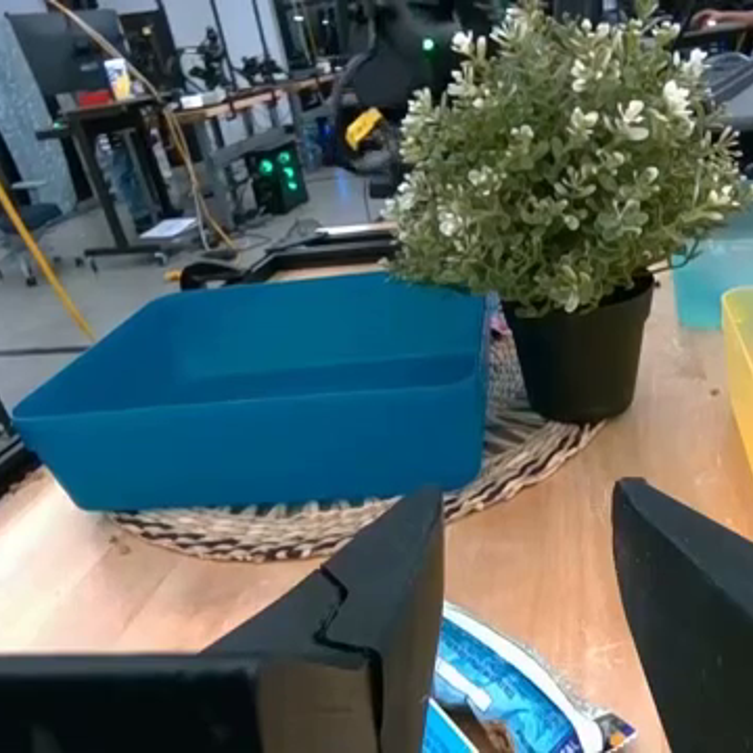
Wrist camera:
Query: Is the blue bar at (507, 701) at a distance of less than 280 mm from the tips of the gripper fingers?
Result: yes
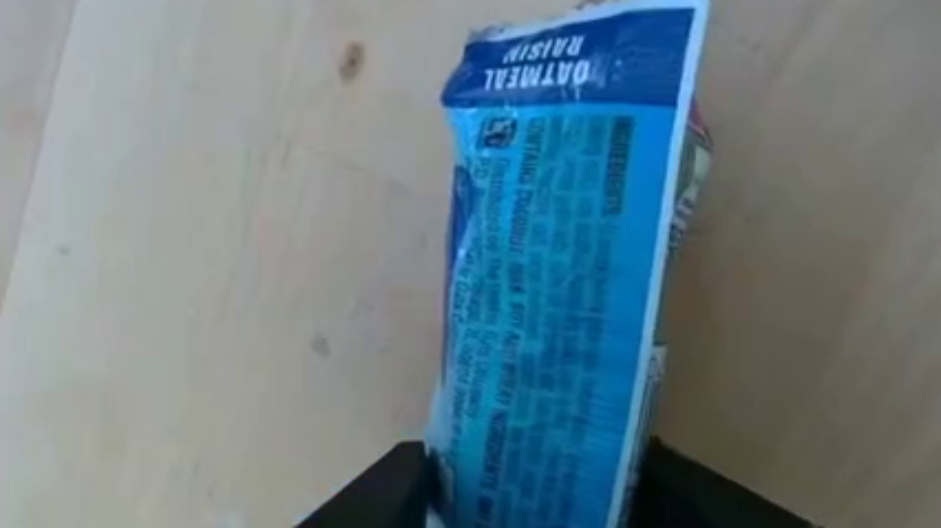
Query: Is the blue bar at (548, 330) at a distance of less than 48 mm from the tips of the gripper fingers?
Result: yes
